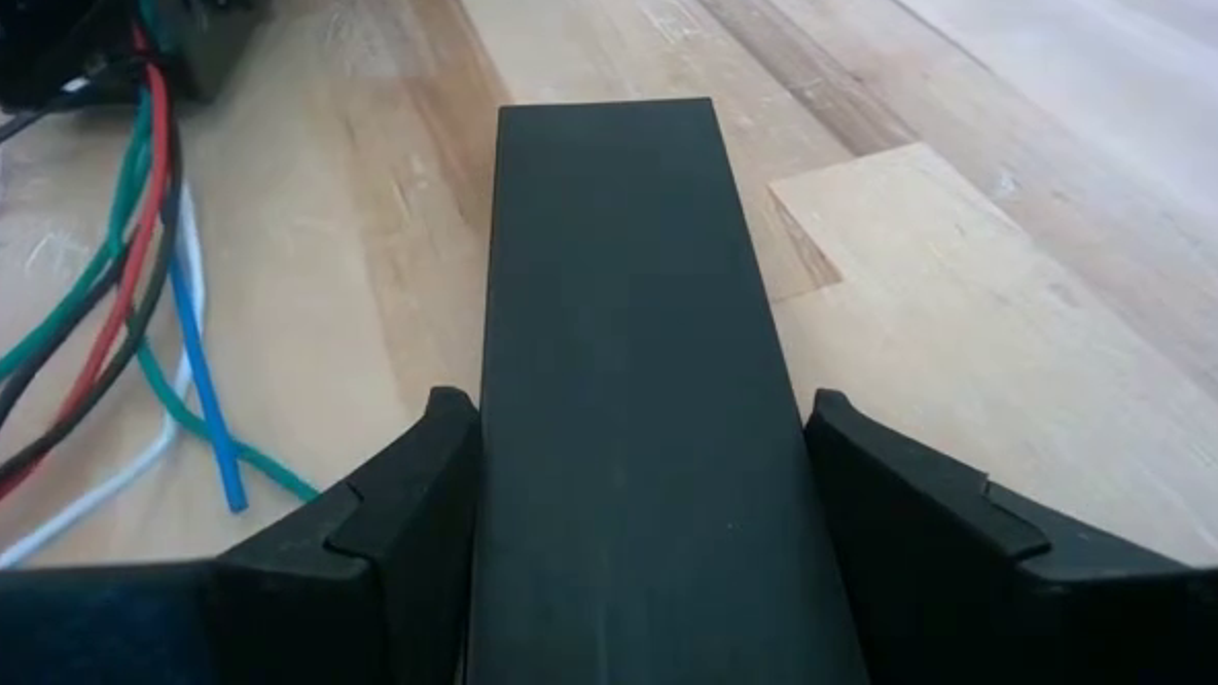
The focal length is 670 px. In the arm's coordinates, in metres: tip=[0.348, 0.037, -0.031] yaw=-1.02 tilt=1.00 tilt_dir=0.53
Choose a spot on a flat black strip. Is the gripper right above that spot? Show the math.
Flat black strip: at (616, 315)
Going straight down, the gripper lands at: (658, 431)
Error right in the picture ~ -0.007 m
Error up in the picture ~ 0.014 m
Picture right, in the arm's axes = (cos(yaw), sin(yaw)) = (cos(-1.02), sin(-1.02)) = (0.523, -0.852)
Picture up, in the arm's axes = (-sin(yaw), cos(yaw)) = (0.852, 0.523)
Move = error right * picture right + error up * picture up = -0.007 * (0.523, -0.852) + 0.014 * (0.852, 0.523) = (0.008, 0.013) m
New position = tip + move = (0.348, 0.037) + (0.008, 0.013) = (0.356, 0.050) m
Distance to move = sqrt(0.008**2 + 0.013**2) = 0.015 m
Lined up (within 0.02 m)? 0.015 < 0.02, so yes
